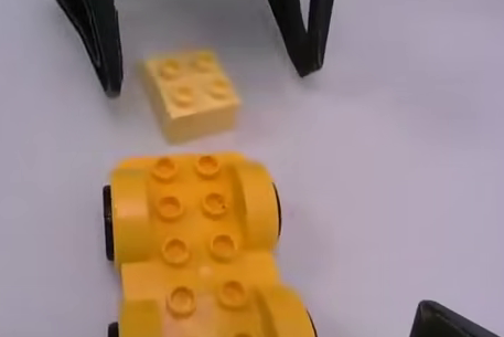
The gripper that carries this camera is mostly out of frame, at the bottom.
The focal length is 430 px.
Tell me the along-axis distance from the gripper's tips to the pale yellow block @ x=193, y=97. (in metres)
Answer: Roughly 0.106 metres.
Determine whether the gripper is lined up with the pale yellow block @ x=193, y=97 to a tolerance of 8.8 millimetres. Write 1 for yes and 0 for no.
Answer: 0
